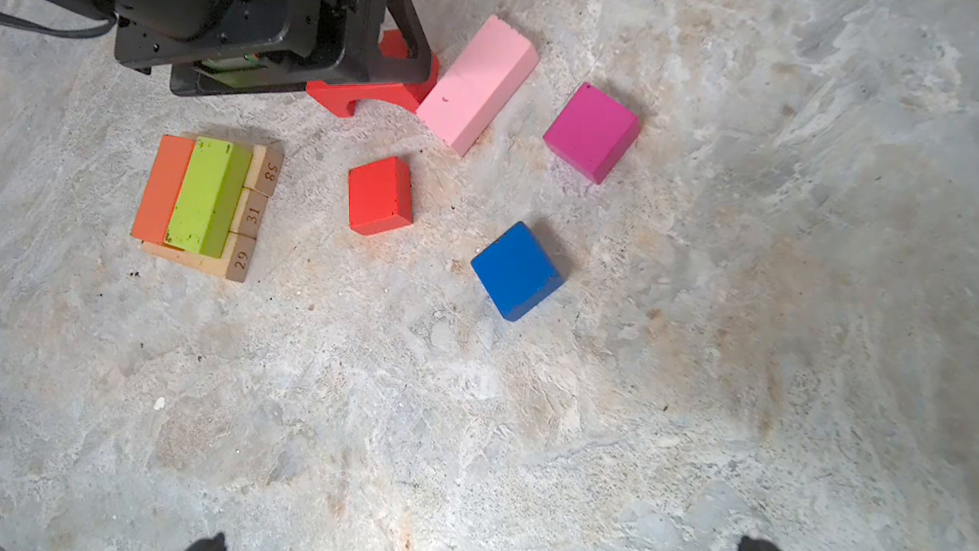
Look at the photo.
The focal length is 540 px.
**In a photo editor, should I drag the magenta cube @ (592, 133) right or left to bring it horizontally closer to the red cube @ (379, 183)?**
left

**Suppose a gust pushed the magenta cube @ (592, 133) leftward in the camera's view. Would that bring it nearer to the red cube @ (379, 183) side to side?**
yes

